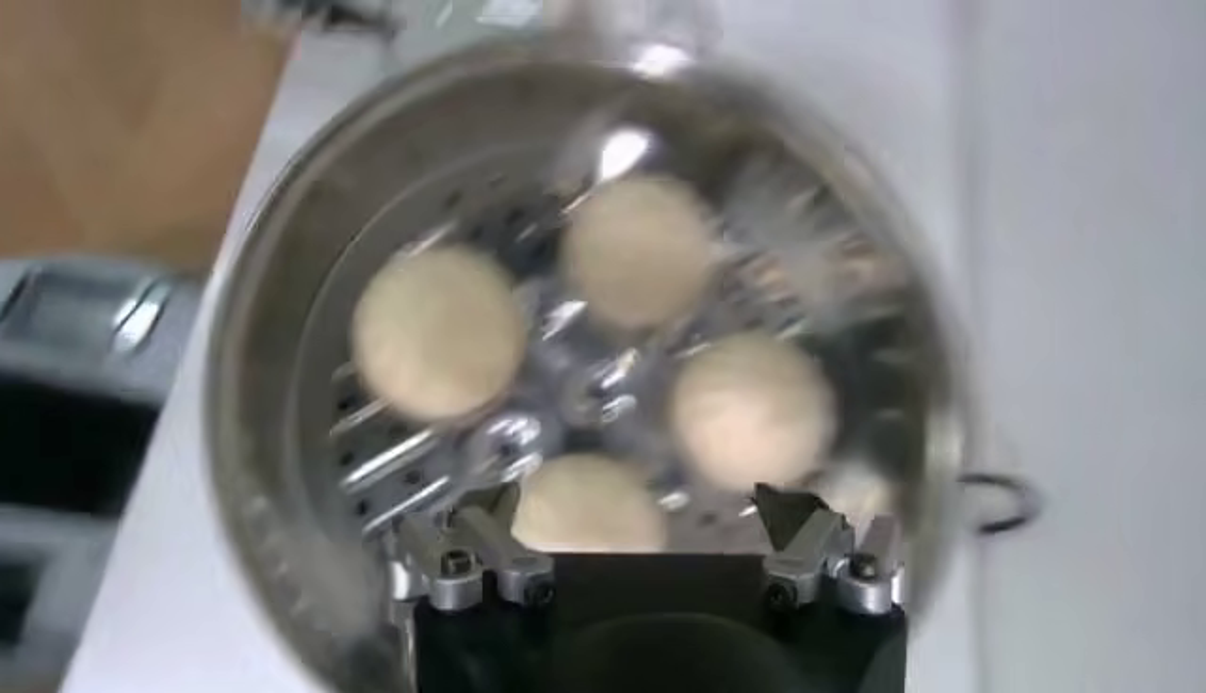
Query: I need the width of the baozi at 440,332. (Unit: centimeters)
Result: Probably around 7.7 cm.
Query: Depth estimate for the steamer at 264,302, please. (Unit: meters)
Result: Estimated at 0.235 m.
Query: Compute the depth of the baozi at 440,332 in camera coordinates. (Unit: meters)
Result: 0.263 m or so.
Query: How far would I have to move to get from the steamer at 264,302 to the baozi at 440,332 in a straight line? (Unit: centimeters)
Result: approx 6.7 cm
